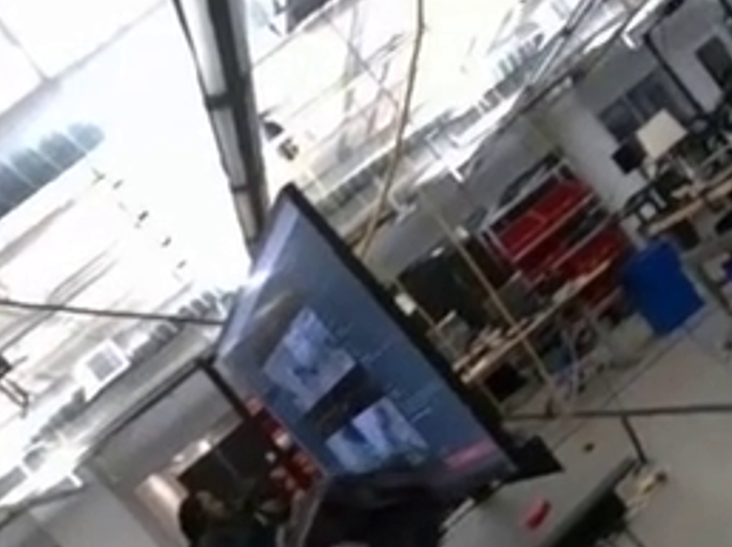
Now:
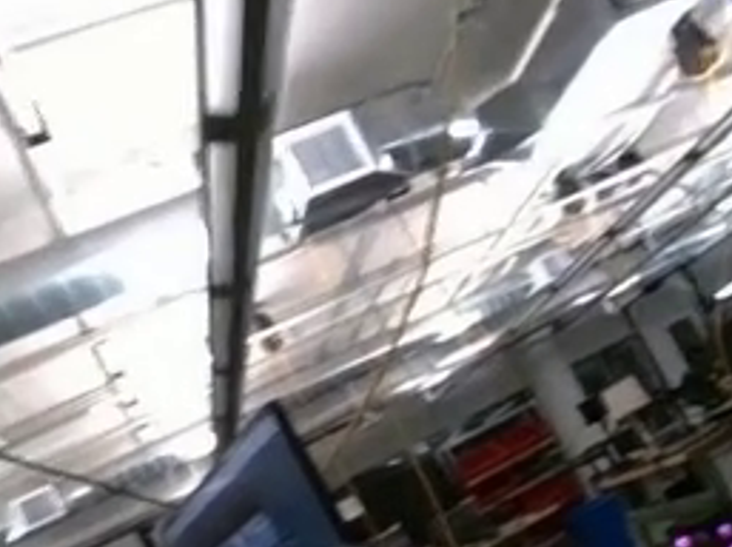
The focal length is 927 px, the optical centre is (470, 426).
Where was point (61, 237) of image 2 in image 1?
[44, 80]
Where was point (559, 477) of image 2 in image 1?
[605, 233]
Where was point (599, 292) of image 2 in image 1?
[617, 26]
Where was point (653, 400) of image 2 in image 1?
[690, 132]
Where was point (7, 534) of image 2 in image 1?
[83, 393]
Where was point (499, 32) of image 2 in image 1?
out of view
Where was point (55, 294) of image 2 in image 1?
[56, 142]
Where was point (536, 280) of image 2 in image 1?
[547, 27]
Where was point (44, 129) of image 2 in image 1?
out of view
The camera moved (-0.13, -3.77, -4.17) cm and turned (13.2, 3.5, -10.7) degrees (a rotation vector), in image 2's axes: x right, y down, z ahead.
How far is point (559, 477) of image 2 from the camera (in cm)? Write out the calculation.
Match in image 1: (605, 233)
Lens distortion: small
Without the rotation = (605, 233) rotated by (-13.2, -3.5, 10.7) degrees = (559, 471)
Shift in y = 471 - 477 = -6 px, too small to triangulate
Depth ≈ 553.2 cm
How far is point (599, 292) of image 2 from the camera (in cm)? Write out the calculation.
Match in image 1: (617, 26)
Lens distortion: small
Without the rotation = (617, 26) rotated by (-13.2, -3.5, 10.7) degrees = (599, 287)
Shift in y = 287 - 292 = -5 px, too small to triangulate
Depth ≈ 552.5 cm
